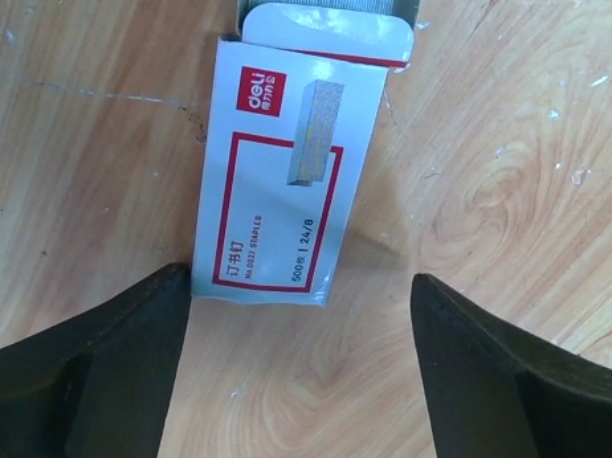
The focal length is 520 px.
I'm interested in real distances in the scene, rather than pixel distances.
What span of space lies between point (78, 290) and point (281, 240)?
0.208 ft

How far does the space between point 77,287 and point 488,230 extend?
0.402 feet

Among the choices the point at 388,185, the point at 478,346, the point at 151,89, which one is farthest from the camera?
the point at 388,185

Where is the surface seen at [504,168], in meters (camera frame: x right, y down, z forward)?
(0.056, -0.017, 0.147)

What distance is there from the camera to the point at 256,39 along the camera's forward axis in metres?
0.110

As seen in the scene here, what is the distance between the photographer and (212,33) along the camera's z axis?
118 millimetres

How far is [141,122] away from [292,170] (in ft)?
0.129

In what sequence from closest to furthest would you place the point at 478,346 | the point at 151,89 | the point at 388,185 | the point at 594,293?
the point at 478,346
the point at 151,89
the point at 388,185
the point at 594,293

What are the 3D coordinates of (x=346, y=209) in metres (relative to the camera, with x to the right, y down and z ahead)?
(0.010, -0.005, 0.133)

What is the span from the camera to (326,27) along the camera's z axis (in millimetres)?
110

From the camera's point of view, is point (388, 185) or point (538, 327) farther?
point (538, 327)

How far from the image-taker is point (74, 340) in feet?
0.292

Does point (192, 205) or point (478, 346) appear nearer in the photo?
point (478, 346)

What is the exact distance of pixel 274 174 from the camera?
0.125 m

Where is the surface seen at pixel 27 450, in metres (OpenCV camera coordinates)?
(-0.036, 0.029, 0.066)

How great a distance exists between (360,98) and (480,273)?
0.077 meters

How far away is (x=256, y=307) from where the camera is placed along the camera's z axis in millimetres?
161

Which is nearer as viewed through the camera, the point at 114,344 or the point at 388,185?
the point at 114,344

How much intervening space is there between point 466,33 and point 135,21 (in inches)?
3.11

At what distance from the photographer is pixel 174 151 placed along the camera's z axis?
0.132 meters

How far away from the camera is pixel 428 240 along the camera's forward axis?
156mm

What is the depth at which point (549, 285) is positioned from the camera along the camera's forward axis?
0.172 m

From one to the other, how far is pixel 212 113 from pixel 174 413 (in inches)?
4.45
